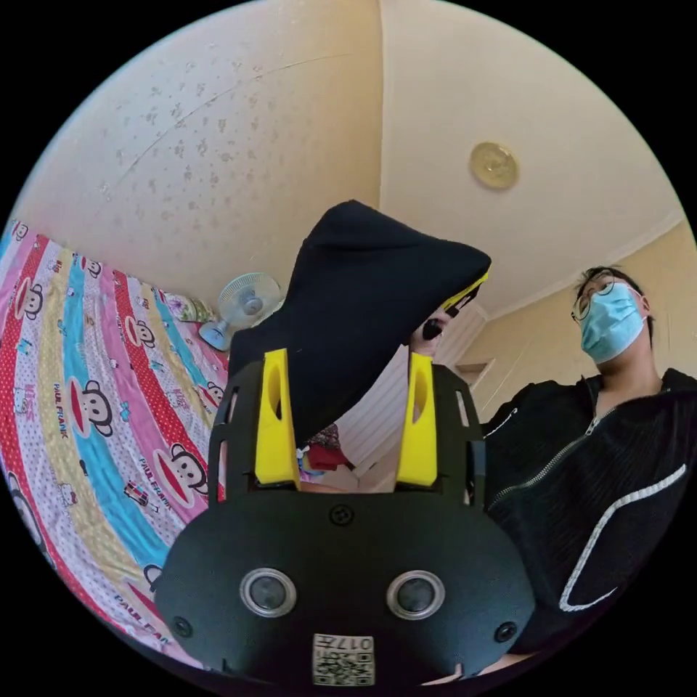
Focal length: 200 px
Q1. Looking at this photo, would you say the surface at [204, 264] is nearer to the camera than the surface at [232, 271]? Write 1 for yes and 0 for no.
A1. 1

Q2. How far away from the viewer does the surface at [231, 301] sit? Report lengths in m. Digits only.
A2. 1.30

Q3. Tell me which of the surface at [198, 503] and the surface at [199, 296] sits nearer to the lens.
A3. surface at [198, 503]

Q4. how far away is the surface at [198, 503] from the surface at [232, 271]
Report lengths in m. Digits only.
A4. 1.71

